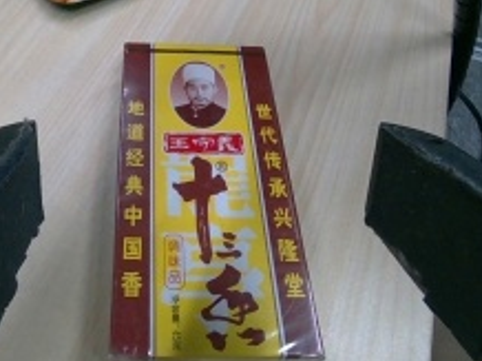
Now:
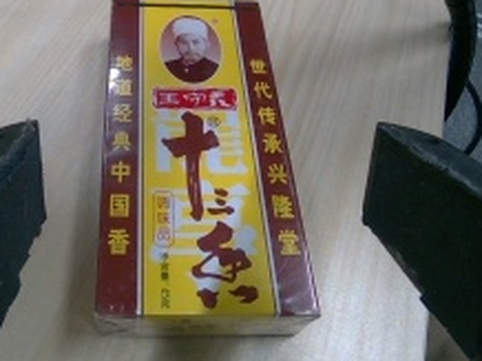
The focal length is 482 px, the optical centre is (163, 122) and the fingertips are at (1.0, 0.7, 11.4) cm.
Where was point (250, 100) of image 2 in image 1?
[257, 145]
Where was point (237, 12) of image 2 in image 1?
[243, 57]
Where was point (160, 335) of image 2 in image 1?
out of view
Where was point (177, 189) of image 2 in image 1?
[188, 232]
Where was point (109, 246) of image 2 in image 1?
[123, 289]
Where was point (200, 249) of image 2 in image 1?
[209, 291]
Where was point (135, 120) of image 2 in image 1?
[147, 165]
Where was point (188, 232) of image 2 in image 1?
[198, 275]
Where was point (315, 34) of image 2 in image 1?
[318, 75]
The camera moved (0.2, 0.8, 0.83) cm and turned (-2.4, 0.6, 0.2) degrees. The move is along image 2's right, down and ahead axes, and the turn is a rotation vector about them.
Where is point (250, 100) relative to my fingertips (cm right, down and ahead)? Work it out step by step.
Match in image 1: (257, 145)
Lens distortion: small
Corrected for the turn = (257, 145) rotated by (2.4, -0.6, -0.2) degrees = (252, 124)
Parallax in y = 124 - 100 = 24 px
Pixels from centre = 124 - 122 = 2 px
Depth = (focal length × move down - pixels from centre × move ahead) / parallax = (482 × 0.8 - 2 × 0.83) / 24 = (385.6 - 1.66) / 24 = 383.94 / 24 = 16.0 cm
Right of the camera = (x - centre x) × depth / focal length = (250 - 163) × 16.0 / 482 = 2.9 cm
Down from the camera = (y - centre y) × depth / focal length = (100 - 122) × 16.0 / 482 = -0.7 cm
Offset = (right, down, depth) - fingertips = (2.9, -0.7, 16.0) - (1.0, 0.7, 11.4) = (1.9, -1.4, 4.6) cm
Between the fingers? no
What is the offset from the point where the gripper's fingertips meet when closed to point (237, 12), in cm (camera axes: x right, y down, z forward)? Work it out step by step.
Match in image 1: (243, 57)
Lens distortion: small
Corrected for the turn = (243, 57) rotated by (2.4, -0.6, -0.2) degrees = (238, 36)
Parallax in y = 36 - 12 = 24 px
Pixels from centre = 36 - 122 = -86 px
Depth = (focal length × move down - pixels from centre × move ahead) / parallax = (482 × 0.8 - (-86) × 0.83) / 24 = (385.6 - (-71.38)) / 24 = 456.98 / 24 = 19.0 cm
Right of the camera = (x - centre x) × depth / focal length = (237 - 163) × 19.0 / 482 = 2.9 cm
Down from the camera = (y - centre y) × depth / focal length = (12 - 122) × 19.0 / 482 = -4.3 cm
Offset = (right, down, depth) - fingertips = (2.9, -4.3, 19.0) - (1.0, 0.7, 11.4) = (1.9, -5.0, 7.6) cm
Between the fingers? no
